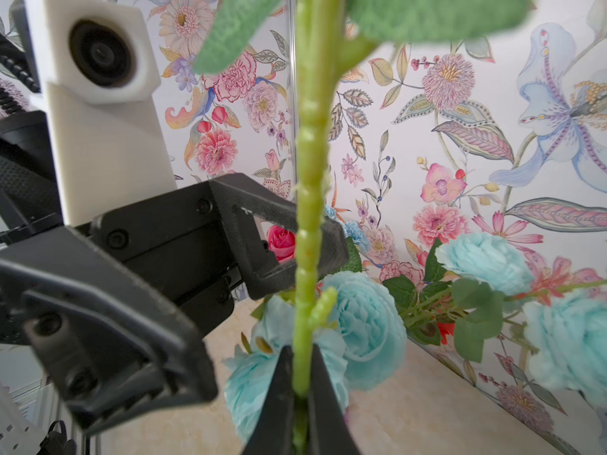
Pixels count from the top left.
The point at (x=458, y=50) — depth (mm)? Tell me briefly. Somewhere near 476mm.
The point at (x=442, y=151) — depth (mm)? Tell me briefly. Somewhere near 547mm.
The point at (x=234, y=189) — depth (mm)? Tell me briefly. Somewhere near 124mm.
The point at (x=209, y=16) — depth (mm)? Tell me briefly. Somewhere near 645mm.
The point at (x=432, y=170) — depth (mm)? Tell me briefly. Somewhere near 573mm.
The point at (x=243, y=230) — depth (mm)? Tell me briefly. Somewhere near 134mm.
